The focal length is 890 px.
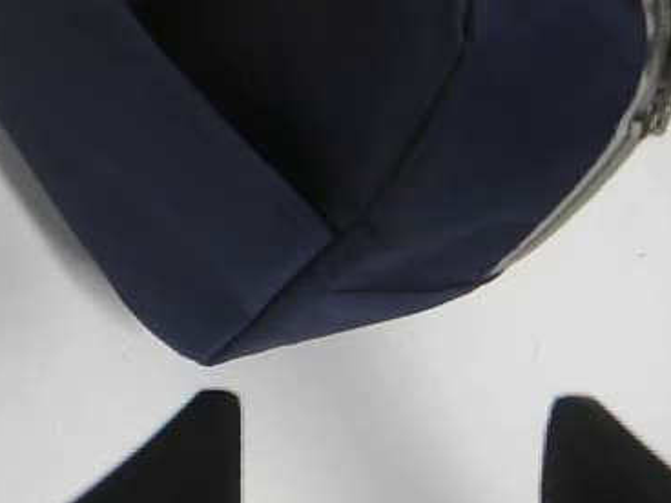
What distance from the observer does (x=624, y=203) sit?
438 mm

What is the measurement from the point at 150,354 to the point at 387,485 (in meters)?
0.110

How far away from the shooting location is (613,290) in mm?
426

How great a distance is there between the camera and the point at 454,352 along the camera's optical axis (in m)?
0.386

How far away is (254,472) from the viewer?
0.343 meters

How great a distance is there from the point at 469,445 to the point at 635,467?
29.4cm

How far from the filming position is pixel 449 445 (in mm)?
378

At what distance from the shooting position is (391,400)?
0.371 meters

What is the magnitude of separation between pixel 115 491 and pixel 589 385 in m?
0.352

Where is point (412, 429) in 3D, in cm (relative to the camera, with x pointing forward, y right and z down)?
(37.2, 3.2, 7.4)

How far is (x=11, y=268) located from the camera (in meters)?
0.321

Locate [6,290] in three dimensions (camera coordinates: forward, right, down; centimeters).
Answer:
(31.9, -11.4, 1.4)

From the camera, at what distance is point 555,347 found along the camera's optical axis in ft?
1.335

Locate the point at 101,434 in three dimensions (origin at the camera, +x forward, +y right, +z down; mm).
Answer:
(324, -83, 65)

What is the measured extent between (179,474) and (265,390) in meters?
0.259

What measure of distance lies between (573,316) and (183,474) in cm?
34.5

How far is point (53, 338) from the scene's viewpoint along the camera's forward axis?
323 mm

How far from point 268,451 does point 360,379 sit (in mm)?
47
